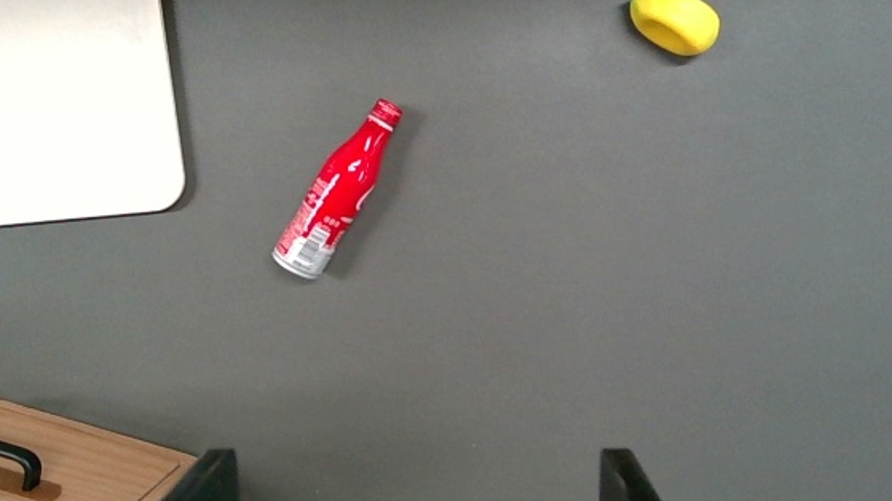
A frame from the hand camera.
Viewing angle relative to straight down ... 6 degrees
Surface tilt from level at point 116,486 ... 90 degrees
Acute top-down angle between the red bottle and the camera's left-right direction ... 58 degrees
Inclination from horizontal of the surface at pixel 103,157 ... 0 degrees
